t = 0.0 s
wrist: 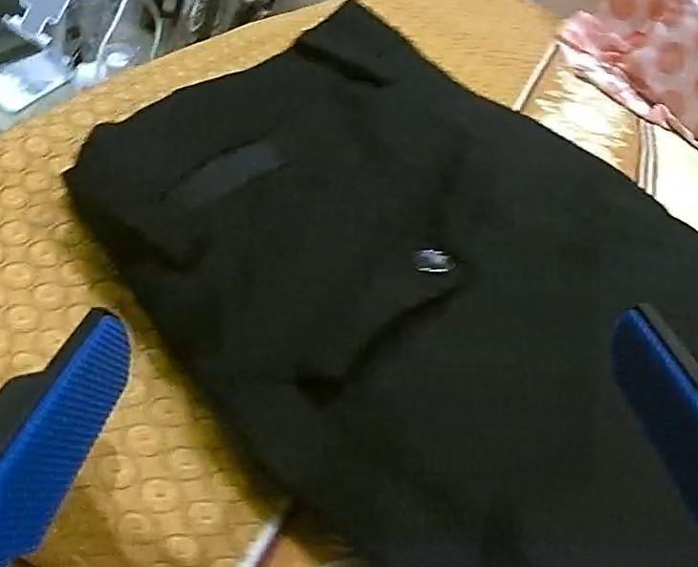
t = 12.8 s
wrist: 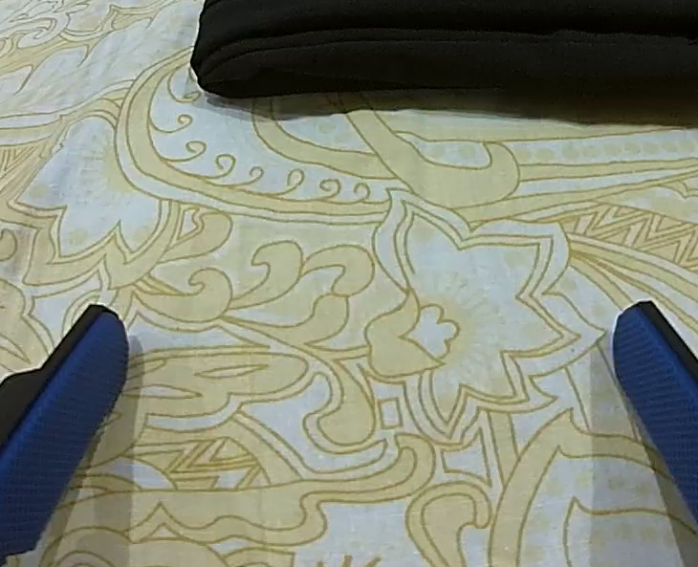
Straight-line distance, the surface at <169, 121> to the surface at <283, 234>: 56 mm.
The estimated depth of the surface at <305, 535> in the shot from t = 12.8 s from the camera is 103 mm.
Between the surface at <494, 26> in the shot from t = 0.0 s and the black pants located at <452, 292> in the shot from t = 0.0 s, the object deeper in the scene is the surface at <494, 26> in the shot from t = 0.0 s.
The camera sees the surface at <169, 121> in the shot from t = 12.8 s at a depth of 163 mm.
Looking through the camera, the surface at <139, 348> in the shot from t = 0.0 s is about 171 mm away.
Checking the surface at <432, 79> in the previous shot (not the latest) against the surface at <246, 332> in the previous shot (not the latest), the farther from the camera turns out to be the surface at <432, 79> in the previous shot (not the latest).
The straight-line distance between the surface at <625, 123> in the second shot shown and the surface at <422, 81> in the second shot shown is 62 mm.
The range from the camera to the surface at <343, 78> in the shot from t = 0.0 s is 253 mm.
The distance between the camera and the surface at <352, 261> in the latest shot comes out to 135 mm.
